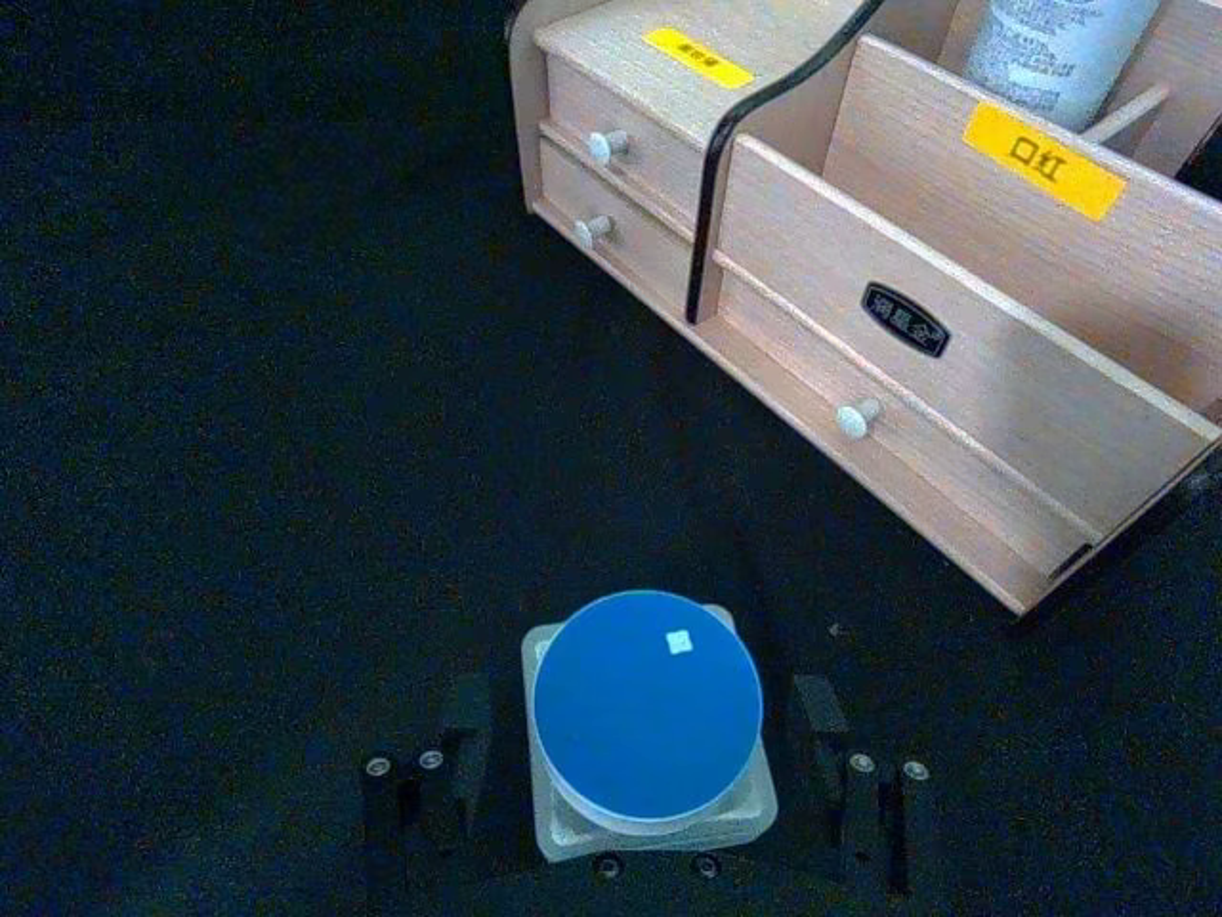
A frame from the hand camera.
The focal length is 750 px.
the yellow label estimated length = 51mm
distance the tiered storage box at (917, 268) to the yellow label at (1041, 157) = 58mm
the yellow label depth estimate = 224mm
